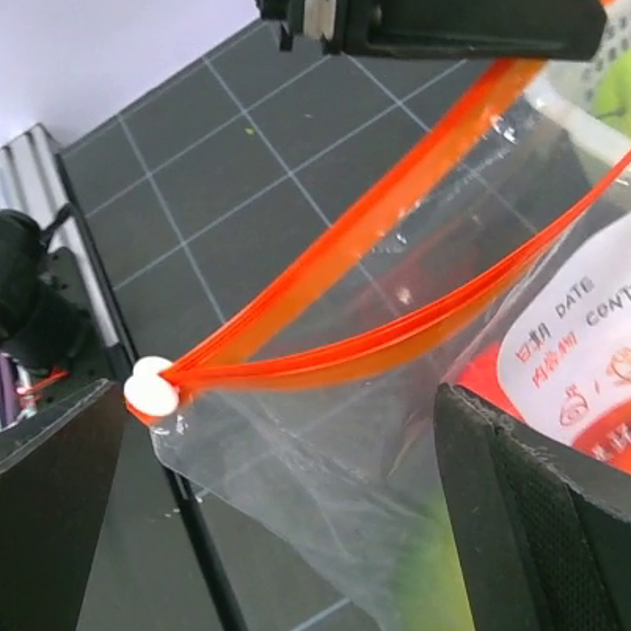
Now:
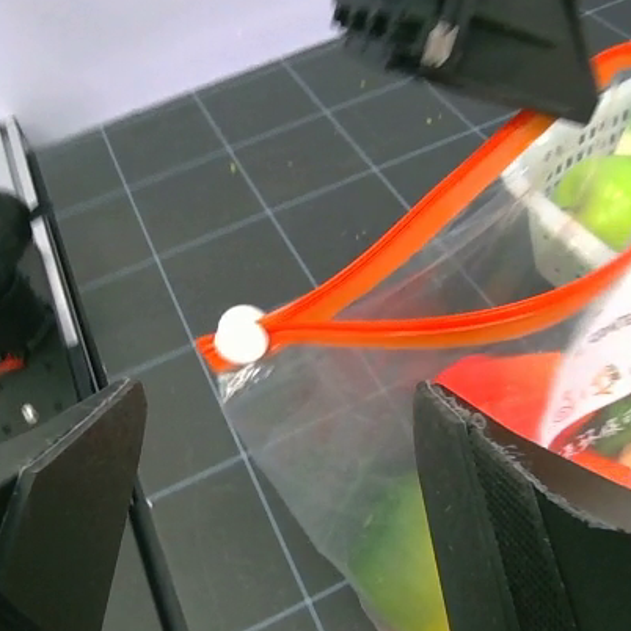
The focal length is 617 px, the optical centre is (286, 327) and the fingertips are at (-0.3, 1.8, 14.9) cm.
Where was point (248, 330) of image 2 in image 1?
[154, 383]
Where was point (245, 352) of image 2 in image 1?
[158, 405]
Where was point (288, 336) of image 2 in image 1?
[197, 386]
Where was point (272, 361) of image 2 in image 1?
[193, 411]
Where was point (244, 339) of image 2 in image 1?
[152, 393]
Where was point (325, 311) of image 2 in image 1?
[240, 350]
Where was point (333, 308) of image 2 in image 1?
[250, 344]
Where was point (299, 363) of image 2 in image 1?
[226, 409]
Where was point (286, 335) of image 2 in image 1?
[194, 385]
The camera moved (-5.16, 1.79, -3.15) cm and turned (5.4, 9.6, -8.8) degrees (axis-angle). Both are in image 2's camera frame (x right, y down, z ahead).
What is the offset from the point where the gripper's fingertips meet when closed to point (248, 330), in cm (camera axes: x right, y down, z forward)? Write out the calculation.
Match in image 1: (154, 383)
Lens distortion: small
Without the rotation = (154, 383) rotated by (-5.4, -9.6, 8.8) degrees = (26, 416)
Shift in x = 26 - 248 = -222 px
Pixels from centre = 26 - 286 = -260 px
Depth = (focal length × move right - pixels from centre × move ahead) / shift = (617 × (-5.16) - (-260) × (-3.15)) / (-222) = (-3183.72 - 819) / (-222) = -4002.72 / (-222) = 18.0 cm
Right of the camera = (x - centre x) × depth / focal length = (248 - 286) × 18.0 / 617 = -1.1 cm
Down from the camera = (y - centre y) × depth / focal length = (330 - 327) × 18.0 / 617 = 0.1 cm
From the fingertips = (right, down, depth) - fingertips = (-1.1, 0.1, 18.0) - (-0.3, 1.8, 14.9) = (-0.8, -1.7, 3.1) cm
Would the fingertips close on that exact spot? no
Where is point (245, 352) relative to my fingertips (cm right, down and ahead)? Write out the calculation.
Match in image 1: (158, 405)
Lens distortion: small
Without the rotation = (158, 405) rotated by (-5.4, -9.6, 8.8) degrees = (26, 440)
Shift in x = 26 - 245 = -219 px
Pixels from centre = 26 - 286 = -260 px
Depth = (focal length × move right - pixels from centre × move ahead) / shift = (617 × (-5.16) - (-260) × (-3.15)) / (-219) = (-3183.72 - 819) / (-219) = -4002.72 / (-219) = 18.3 cm
Right of the camera = (x - centre x) × depth / focal length = (245 - 286) × 18.3 / 617 = -1.2 cm
Down from the camera = (y - centre y) × depth / focal length = (352 - 327) × 18.3 / 617 = 0.7 cm
From the fingertips = (right, down, depth) - fingertips = (-1.2, 0.7, 18.3) - (-0.3, 1.8, 14.9) = (-0.9, -1.1, 3.4) cm
Would the fingertips close on that exact spot? no
